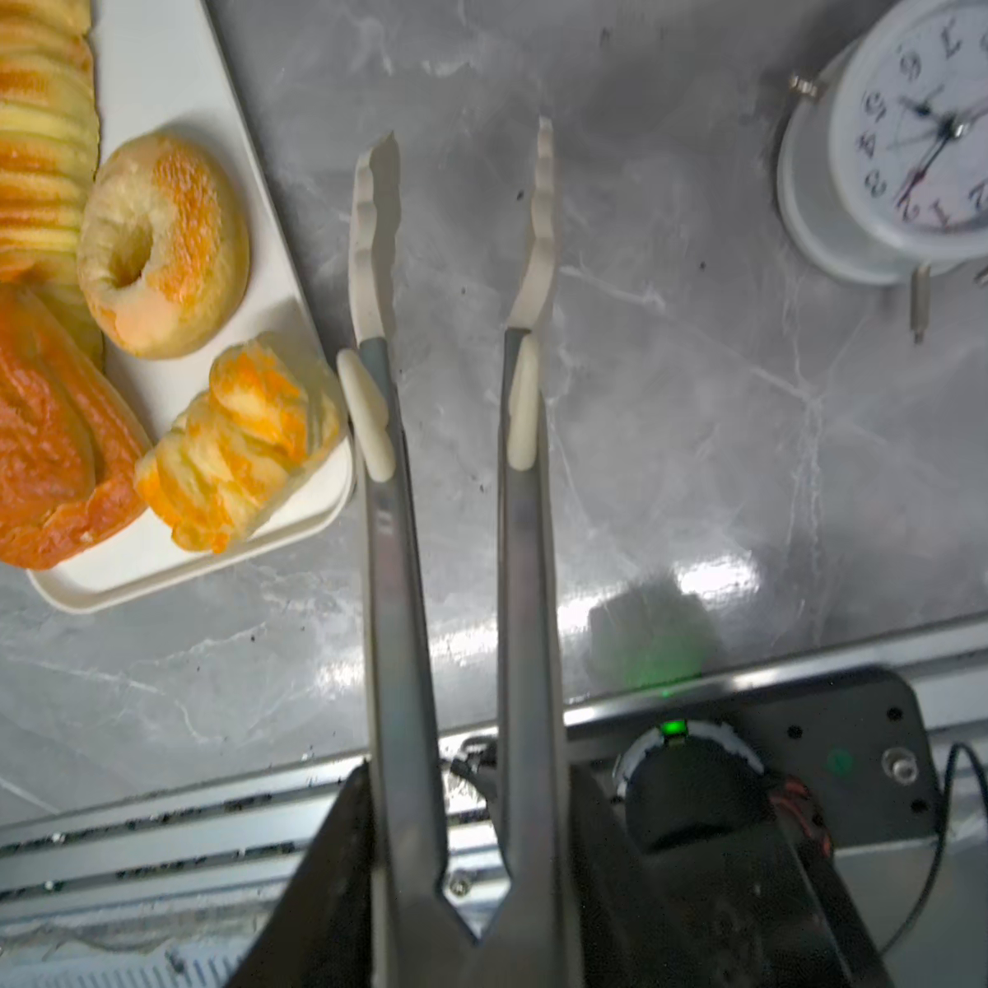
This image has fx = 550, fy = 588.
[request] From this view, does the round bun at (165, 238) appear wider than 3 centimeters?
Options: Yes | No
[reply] Yes
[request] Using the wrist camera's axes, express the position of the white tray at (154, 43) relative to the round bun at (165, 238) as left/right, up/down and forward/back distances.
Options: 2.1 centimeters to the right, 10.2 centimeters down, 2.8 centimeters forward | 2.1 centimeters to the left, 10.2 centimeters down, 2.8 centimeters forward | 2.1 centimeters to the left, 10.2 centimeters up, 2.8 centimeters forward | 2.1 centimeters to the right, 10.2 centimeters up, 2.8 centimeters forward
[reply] 2.1 centimeters to the left, 10.2 centimeters up, 2.8 centimeters forward
